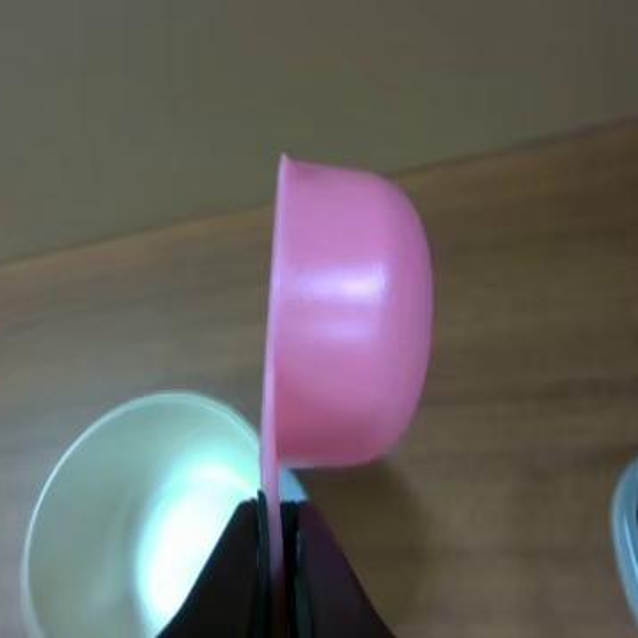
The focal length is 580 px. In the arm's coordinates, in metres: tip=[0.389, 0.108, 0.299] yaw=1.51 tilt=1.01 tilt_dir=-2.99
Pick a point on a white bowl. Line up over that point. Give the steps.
White bowl: pixel (153, 477)
Where the gripper would land: (447, 628)
Gap right in the picture ≈ -0.185 m
Gap up in the picture ≈ 0.096 m
Picture right, in the arm's axes = (cos(yaw), sin(yaw)) = (cos(1.51), sin(1.51)) = (0.061, 0.998)
Picture up, in the arm's axes = (-sin(yaw), cos(yaw)) = (-0.998, 0.061)
Move = gap right × picture right + gap up × picture up = -0.185 × (0.061, 0.998) + 0.096 × (-0.998, 0.061) = (-0.107, -0.179) m
Goal = tip + move = (0.389, 0.108) + (-0.107, -0.179) = (0.282, -0.071) m
Distance to move = √((-0.107)² + (-0.179)²) = 0.209 m
Already lined up (within 0.02 m)? 0.209 ≥ 0.02, so no
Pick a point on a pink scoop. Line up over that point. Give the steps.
Pink scoop: pixel (350, 280)
Where the gripper would land: (447, 628)
Gap right in the picture ≈ 0.018 m, ignoring height (the point only appears left of the landing spot because of the viewpoint)
Gap up in the picture ≈ 0.036 m
Picture right, in the arm's axes = (cos(yaw), sin(yaw)) = (cos(1.51), sin(1.51)) = (0.061, 0.998)
Picture up, in the arm's axes = (-sin(yaw), cos(yaw)) = (-0.998, 0.061)
Move = gap right × picture right + gap up × picture up = 0.018 × (0.061, 0.998) + 0.036 × (-0.998, 0.061) = (-0.035, 0.020) m
Goal = tip + move = (0.389, 0.108) + (-0.035, 0.020) = (0.354, 0.128) m
Distance to move = √((-0.035)² + 0.020²) = 0.040 m
Already lined up (within 0.02 m)? 0.040 ≥ 0.02, so no
